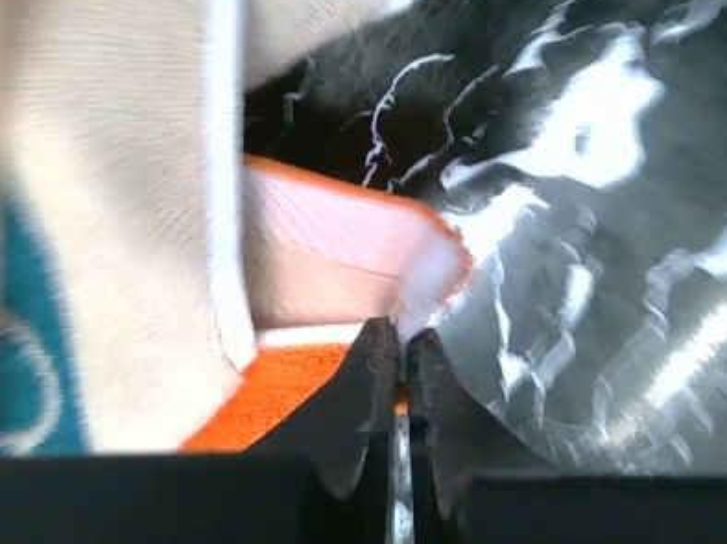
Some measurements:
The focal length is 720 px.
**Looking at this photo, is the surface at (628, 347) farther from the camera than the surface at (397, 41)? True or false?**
true

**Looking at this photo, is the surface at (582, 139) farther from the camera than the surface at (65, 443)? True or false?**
false

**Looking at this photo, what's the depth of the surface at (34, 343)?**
It's 190 millimetres away.

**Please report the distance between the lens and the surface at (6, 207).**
175 millimetres from the camera.

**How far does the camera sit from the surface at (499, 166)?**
It's about 179 millimetres away.

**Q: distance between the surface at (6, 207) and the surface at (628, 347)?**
Around 164 millimetres.

